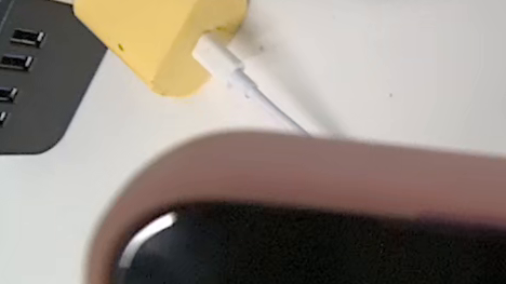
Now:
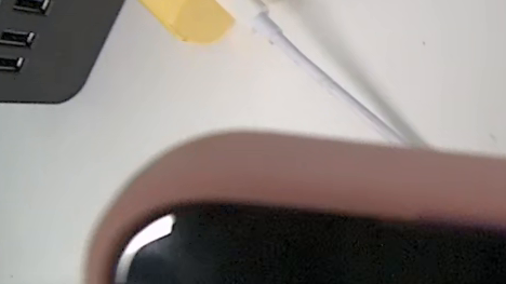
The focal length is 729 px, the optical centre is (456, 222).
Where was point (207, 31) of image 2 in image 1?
[184, 86]
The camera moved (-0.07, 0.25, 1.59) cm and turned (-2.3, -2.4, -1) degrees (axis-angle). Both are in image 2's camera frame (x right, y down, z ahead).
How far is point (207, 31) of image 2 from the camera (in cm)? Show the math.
Same point in image 1: (184, 86)
Lens distortion: small, but non-square pixels can throw off triangulation
Estimated depth: about 24.8 cm
